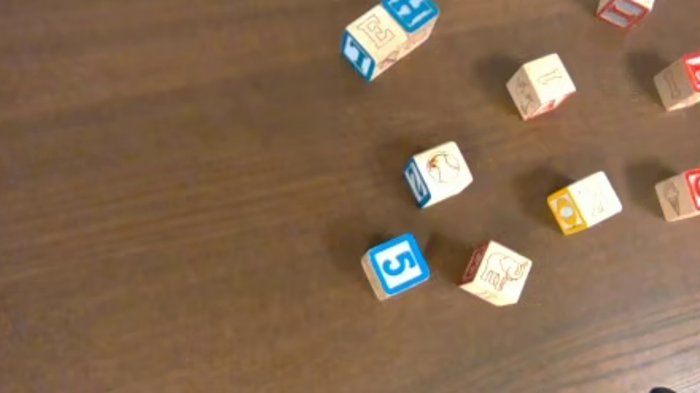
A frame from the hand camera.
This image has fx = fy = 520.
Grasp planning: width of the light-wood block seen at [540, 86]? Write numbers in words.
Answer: four centimetres
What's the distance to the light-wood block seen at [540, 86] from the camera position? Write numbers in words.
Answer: thirty-six centimetres
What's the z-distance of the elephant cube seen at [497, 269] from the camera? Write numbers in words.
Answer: thirty-two centimetres
